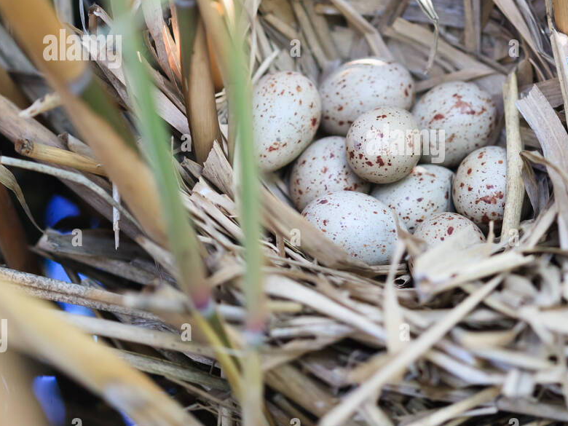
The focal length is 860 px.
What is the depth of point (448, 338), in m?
0.235
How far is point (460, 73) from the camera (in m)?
0.351
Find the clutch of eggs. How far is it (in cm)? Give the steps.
Location: (383, 156)
Edges: (253, 113), (504, 194)
Apparent size = sqrt((504 - 253)^2 + (194 - 113)^2) = 264 px
Physical size: about 10.2 cm
Distance = focal length * physical size / apparent size = 860 * 10.2 / 264 = 33.2 cm
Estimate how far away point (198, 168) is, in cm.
28.7
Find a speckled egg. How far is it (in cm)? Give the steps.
Location: (283, 118)
Edges: (273, 170), (293, 71)
Apparent size = sqrt((293 - 273)^2 + (170 - 71)^2) = 101 px
Physical size: about 3.9 cm
Distance = focal length * physical size / apparent size = 860 * 3.9 / 101 = 33.2 cm
